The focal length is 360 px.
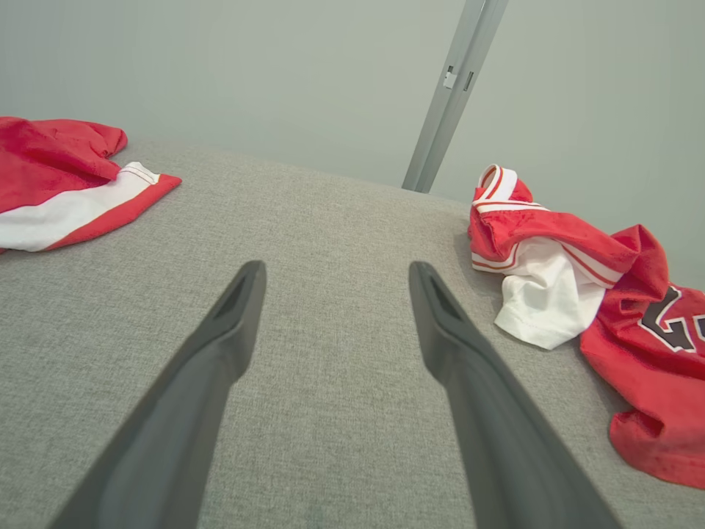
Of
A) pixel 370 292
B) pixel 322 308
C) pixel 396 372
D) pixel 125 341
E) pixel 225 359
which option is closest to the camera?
pixel 225 359

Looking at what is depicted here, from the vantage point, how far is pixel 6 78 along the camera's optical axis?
2.055ft

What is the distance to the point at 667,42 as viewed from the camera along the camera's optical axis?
2.171 feet

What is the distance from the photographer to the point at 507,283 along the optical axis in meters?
0.282

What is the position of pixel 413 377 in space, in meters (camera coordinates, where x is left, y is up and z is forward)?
(-0.037, -0.069, 0.225)

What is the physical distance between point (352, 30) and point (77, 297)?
0.628 meters

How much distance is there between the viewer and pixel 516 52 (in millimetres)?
669

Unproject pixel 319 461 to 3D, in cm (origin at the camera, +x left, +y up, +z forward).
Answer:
(1.6, -9.6, 17.7)

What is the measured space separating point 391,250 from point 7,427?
0.275 metres

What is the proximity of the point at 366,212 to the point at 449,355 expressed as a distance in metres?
0.306

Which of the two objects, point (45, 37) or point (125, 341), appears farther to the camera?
point (45, 37)

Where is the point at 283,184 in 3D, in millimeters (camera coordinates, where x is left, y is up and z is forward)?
(76, 89, 390)

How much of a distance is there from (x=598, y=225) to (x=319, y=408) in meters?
0.936

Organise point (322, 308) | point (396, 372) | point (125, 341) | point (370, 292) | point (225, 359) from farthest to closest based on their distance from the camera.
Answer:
point (370, 292) → point (322, 308) → point (396, 372) → point (125, 341) → point (225, 359)

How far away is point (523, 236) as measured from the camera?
0.278m

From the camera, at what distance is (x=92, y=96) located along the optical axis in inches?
25.97

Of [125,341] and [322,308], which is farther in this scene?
[322,308]

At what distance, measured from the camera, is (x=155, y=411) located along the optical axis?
2.43 inches

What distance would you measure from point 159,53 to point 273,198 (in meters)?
0.507

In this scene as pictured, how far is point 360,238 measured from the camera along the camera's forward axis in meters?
0.330

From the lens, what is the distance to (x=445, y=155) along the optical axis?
2.567ft

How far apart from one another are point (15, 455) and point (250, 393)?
105 mm

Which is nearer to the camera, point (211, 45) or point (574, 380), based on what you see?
point (574, 380)
